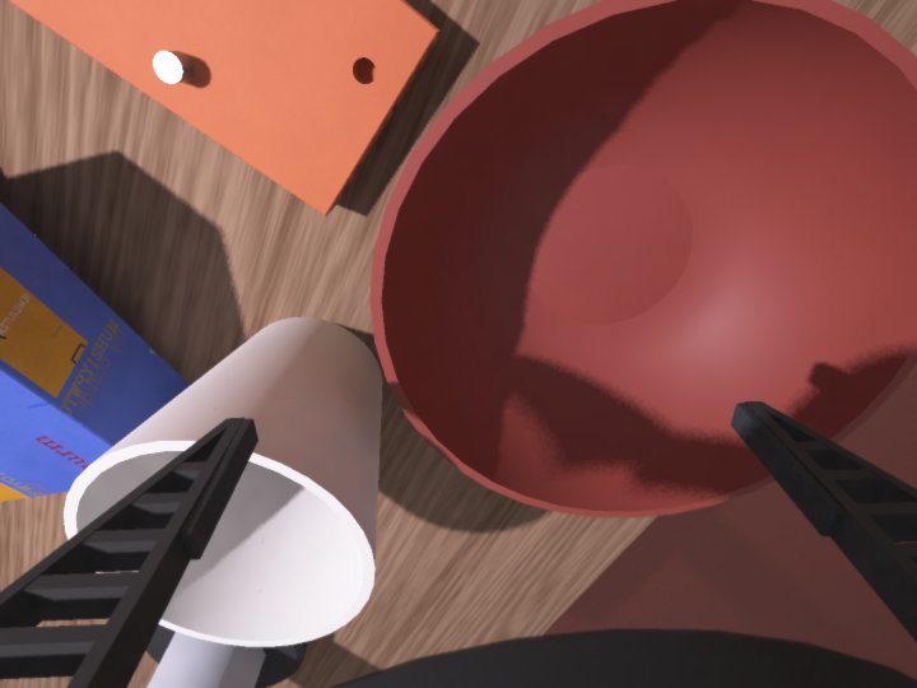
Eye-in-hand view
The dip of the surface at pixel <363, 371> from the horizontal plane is 82 degrees.
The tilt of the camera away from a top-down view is 30 degrees.
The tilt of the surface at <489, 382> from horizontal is 57 degrees.
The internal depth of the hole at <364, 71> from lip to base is 0.6 centimeters.
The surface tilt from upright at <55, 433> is 71 degrees.
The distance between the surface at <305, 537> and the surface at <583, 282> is 13.4 centimeters.
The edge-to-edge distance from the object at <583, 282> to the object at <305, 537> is 1.7 centimeters.
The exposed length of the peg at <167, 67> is 0.7 centimeters.
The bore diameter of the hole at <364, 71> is 0.7 centimeters.
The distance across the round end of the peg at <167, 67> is 0.8 centimeters.
